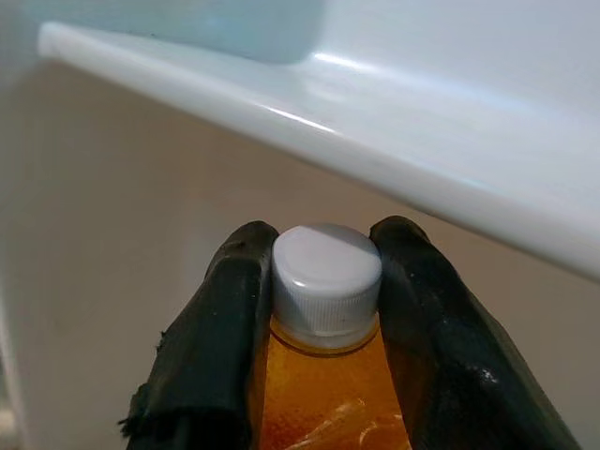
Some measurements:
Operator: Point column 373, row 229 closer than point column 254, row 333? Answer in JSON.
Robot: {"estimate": false}
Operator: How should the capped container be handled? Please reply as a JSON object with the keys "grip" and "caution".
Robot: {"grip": "Hold it steadily from both sides with moderate pressure.", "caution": "Keep it upright and avoid striking the white edge above it."}
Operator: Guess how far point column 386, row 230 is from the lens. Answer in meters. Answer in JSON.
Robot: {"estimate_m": 0.086}
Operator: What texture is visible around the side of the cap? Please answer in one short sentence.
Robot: The side of the cap has fine vertical ridges.
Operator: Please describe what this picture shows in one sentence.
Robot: Two dark gripper fingers hold a container of orange-amber colour with a white cap, beneath the edge of a glossy white surface.
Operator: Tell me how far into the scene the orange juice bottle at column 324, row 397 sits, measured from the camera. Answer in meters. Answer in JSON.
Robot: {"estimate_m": 0.089}
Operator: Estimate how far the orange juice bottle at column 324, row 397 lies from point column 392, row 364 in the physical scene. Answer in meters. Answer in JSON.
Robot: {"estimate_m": 0.020}
